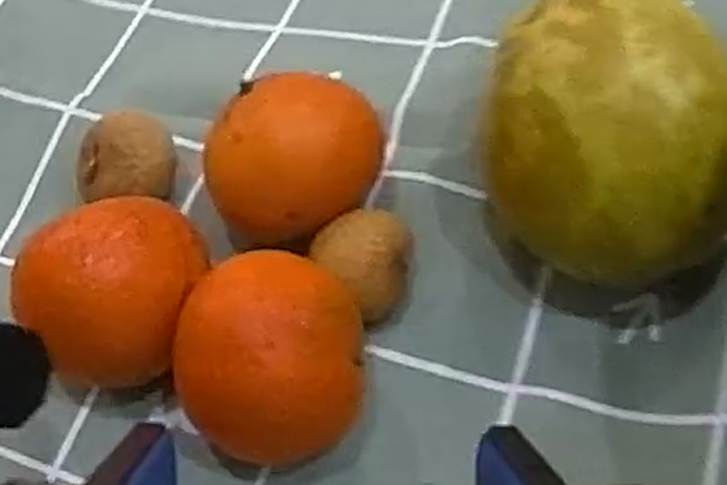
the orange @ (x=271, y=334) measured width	37 mm
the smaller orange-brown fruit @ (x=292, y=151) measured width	42 mm
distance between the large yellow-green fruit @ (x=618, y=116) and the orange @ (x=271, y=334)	80 mm
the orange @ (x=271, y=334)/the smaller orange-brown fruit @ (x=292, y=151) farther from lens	the smaller orange-brown fruit
